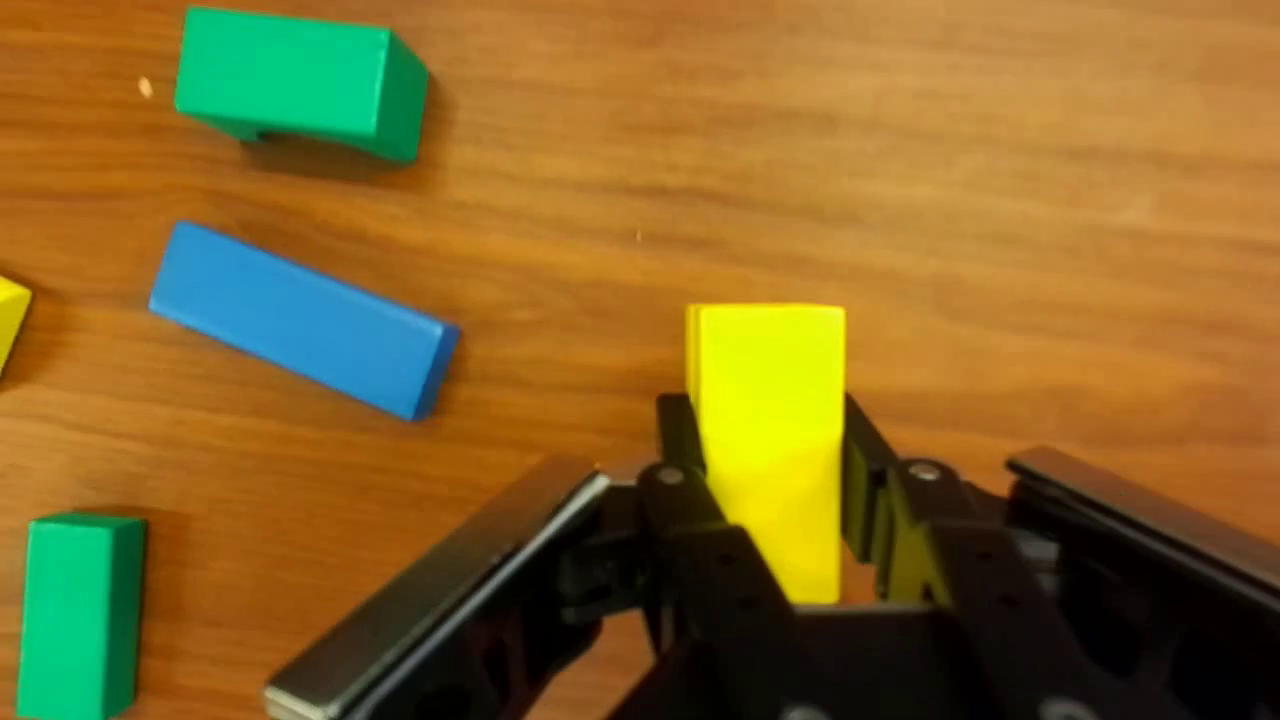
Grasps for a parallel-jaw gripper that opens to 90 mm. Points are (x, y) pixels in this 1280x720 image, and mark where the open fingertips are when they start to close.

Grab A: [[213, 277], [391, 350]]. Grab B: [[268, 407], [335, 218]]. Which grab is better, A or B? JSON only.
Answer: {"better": "B", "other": "too_narrow"}

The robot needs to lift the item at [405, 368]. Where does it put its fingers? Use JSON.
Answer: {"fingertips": [[289, 399], [347, 240]]}

